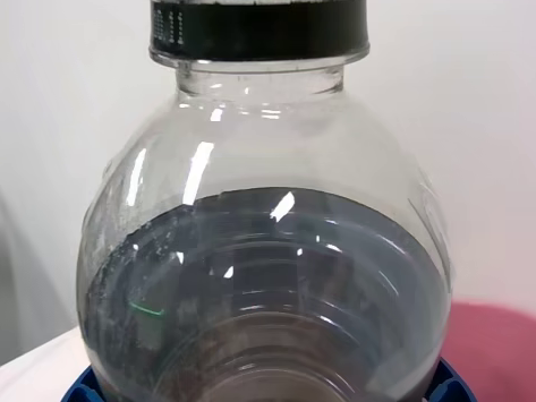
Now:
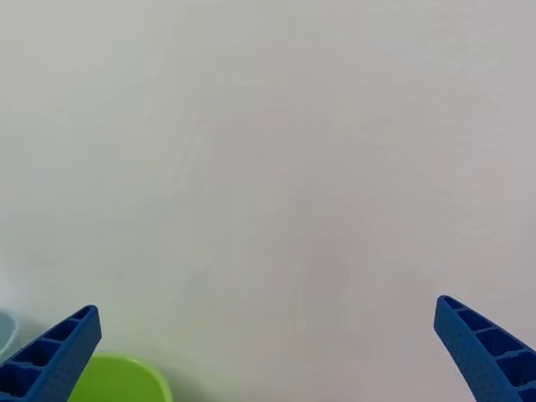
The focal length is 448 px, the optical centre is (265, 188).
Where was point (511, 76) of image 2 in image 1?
out of view
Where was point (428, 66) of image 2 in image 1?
[525, 64]
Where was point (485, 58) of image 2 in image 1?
out of view
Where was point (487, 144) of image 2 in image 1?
out of view
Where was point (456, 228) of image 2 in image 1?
out of view
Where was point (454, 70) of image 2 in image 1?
out of view
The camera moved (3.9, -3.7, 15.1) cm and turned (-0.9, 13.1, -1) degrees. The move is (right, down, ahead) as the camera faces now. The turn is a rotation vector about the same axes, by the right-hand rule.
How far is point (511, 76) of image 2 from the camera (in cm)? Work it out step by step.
In image 1: out of view, so can't triangulate
Depth ≈ 17.7 cm
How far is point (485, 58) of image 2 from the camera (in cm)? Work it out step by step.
In image 1: out of view, so can't triangulate
Depth ≈ 18.2 cm
